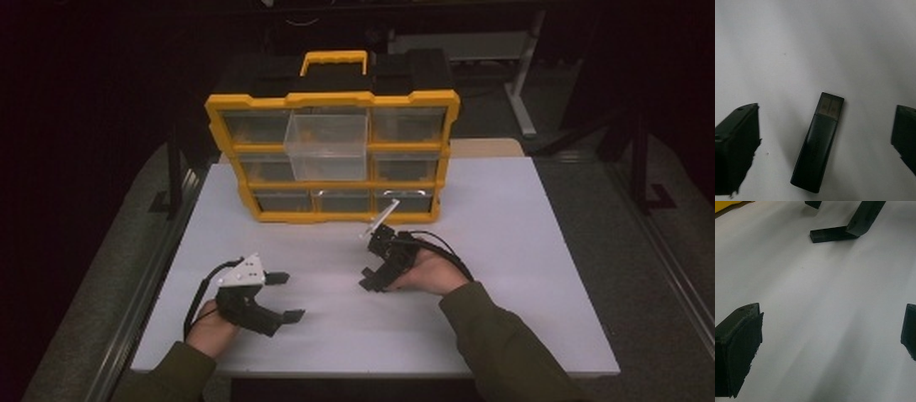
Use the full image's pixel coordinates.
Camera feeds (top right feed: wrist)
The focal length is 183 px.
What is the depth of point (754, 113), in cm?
8.7
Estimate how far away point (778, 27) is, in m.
0.15
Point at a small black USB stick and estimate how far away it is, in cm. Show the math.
Pixel: (820, 145)
Endpoints: (803, 188), (834, 95)
Size in pixels = √((834 − 803)² + (188 − 95)²) = 98 px
Real size ≈ 6.1 cm
Distance from the camera = focal length × real size ÷ size in pixels = 183 × 6.1 ÷ 98 = 11.4 cm
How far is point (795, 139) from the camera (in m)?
0.12
